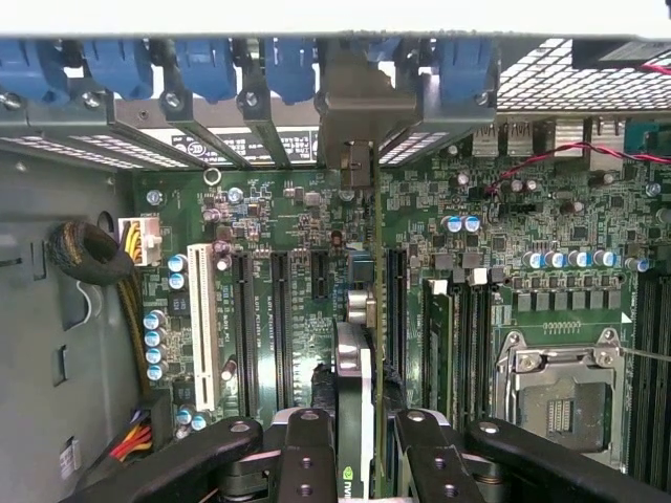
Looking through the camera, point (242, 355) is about 8.8 in away.
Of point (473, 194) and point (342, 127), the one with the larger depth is point (473, 194).
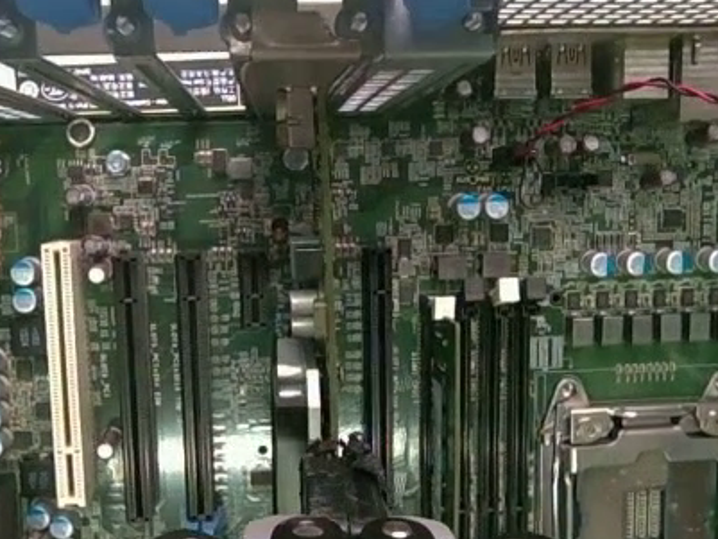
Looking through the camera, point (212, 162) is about 9.0 in away.
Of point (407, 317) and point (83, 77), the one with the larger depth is point (407, 317).
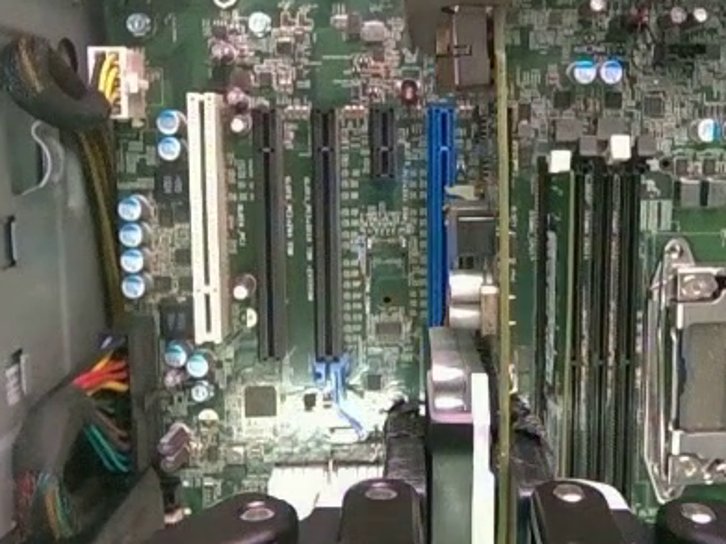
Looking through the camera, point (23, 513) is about 8.4 in away.
